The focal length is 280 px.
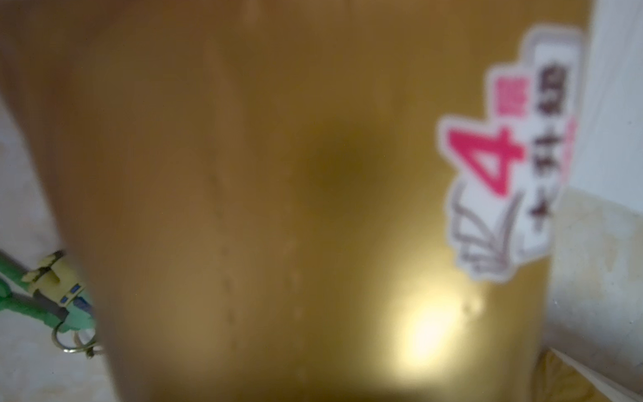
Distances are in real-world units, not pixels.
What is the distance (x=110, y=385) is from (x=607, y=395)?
0.979 ft

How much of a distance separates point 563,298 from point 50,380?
0.350m

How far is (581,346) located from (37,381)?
371 mm

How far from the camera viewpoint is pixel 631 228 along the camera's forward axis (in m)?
0.163

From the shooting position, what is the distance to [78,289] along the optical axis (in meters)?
0.173

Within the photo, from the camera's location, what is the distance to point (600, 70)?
0.097 meters

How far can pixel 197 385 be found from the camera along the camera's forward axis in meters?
0.063

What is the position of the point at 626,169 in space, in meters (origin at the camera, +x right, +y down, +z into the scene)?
(0.117, -0.011, 0.100)

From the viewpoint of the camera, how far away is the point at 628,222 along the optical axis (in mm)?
163

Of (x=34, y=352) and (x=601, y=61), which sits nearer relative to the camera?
(x=601, y=61)

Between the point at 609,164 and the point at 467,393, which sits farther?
the point at 609,164

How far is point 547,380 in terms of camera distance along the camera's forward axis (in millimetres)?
161

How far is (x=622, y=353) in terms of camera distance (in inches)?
6.77

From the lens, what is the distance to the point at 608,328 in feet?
0.561

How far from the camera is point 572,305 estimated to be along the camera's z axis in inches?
6.73

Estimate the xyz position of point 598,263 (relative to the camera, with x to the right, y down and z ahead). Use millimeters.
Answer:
(177, 37, 167)

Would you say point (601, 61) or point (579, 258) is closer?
point (601, 61)

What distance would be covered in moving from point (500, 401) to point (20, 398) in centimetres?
30.0

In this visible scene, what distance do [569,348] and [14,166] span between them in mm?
373

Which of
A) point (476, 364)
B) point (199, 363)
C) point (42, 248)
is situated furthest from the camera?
point (42, 248)

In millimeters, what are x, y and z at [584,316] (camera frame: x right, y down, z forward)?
(173, 71, 171)

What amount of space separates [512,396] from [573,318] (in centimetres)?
6.4

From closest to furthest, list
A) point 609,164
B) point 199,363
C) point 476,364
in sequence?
point 199,363 → point 476,364 → point 609,164
